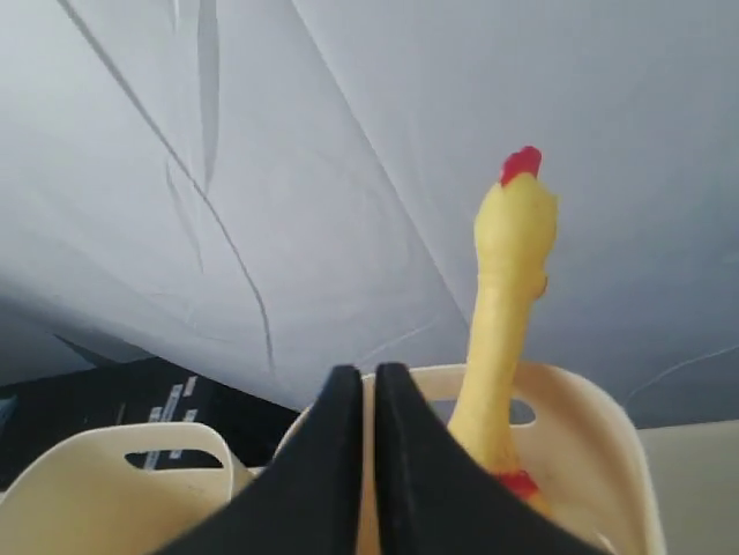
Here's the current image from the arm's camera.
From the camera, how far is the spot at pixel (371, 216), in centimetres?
44.3
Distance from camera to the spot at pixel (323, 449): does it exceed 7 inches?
Nope
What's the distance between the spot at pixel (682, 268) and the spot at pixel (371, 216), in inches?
9.4
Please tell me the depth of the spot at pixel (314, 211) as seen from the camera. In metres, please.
0.447
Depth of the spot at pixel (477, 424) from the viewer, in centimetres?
25.2
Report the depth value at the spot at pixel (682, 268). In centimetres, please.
43.2
